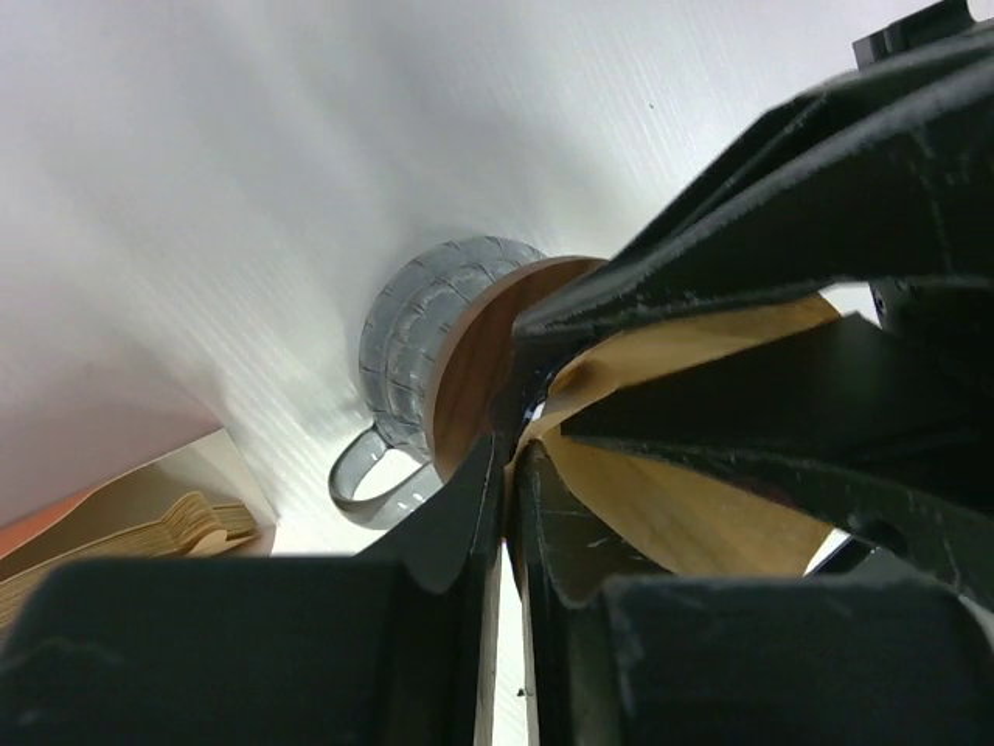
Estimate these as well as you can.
the mug near 420,334 lateral offset (cm; count right as positive) ... -3.5
